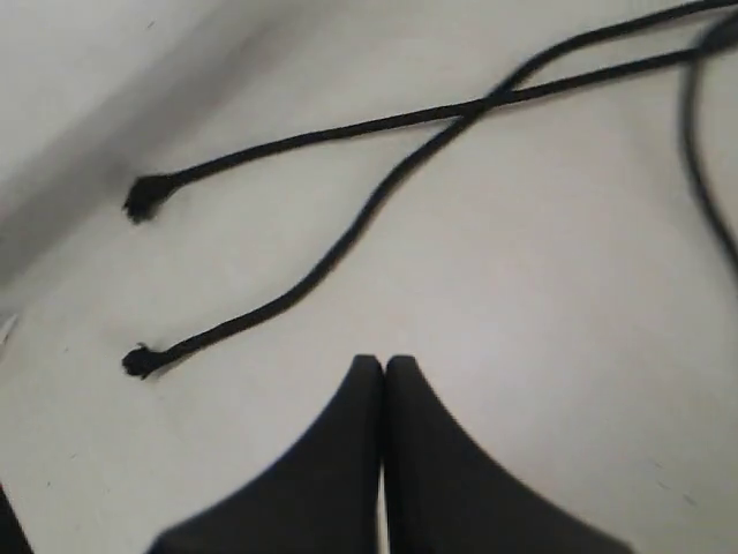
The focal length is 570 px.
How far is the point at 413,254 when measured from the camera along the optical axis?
30.3 cm

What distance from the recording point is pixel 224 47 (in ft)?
1.30

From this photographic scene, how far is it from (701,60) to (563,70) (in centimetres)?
7.3

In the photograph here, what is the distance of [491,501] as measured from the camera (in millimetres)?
66

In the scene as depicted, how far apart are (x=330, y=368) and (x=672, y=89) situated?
240mm

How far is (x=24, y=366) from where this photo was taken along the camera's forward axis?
1.053 feet

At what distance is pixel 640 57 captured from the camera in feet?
1.07

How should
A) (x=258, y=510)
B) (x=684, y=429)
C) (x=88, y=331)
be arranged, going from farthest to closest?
(x=88, y=331), (x=684, y=429), (x=258, y=510)

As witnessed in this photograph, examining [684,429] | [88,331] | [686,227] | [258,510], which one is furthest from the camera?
[88,331]

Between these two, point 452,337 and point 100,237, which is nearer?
point 452,337

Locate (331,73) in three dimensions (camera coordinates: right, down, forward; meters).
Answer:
(-0.024, -0.117, 0.368)

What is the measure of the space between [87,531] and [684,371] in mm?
290

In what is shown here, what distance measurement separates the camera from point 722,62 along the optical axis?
12.43 inches

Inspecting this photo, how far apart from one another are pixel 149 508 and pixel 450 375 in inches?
6.24

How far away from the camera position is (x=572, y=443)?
0.25m

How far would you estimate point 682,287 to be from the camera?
271mm

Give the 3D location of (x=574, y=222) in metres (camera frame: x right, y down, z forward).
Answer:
(0.106, -0.017, 0.294)

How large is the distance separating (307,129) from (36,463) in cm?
23.5

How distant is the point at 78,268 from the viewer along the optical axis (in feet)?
1.12

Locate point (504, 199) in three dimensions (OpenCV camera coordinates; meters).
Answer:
(0.074, -0.030, 0.307)

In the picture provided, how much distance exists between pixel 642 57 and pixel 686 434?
207 millimetres

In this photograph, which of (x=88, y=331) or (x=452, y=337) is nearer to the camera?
(x=452, y=337)

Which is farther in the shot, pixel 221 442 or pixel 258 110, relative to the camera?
pixel 258 110
